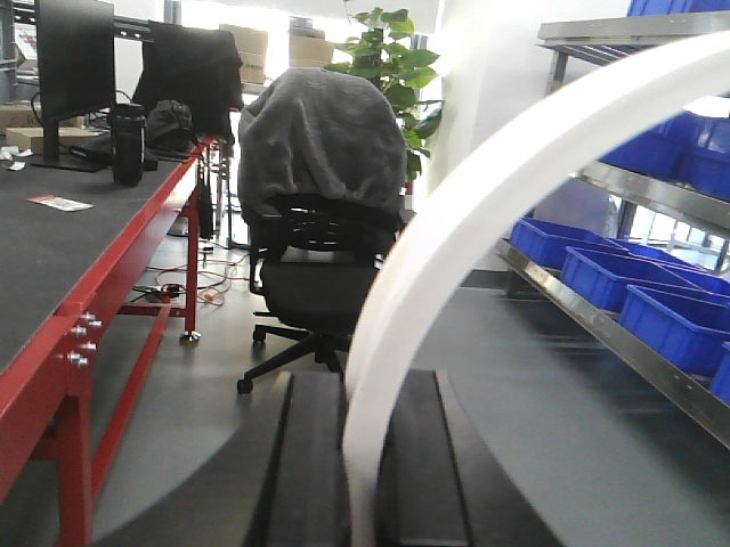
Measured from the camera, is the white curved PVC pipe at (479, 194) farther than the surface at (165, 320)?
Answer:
no
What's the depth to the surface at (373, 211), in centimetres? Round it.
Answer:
approx. 215 cm
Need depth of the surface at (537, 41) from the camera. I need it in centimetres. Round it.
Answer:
approx. 265 cm
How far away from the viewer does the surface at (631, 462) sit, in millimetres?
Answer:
approx. 1878 mm
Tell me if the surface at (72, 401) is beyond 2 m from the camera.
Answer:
no
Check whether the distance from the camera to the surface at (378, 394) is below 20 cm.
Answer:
yes
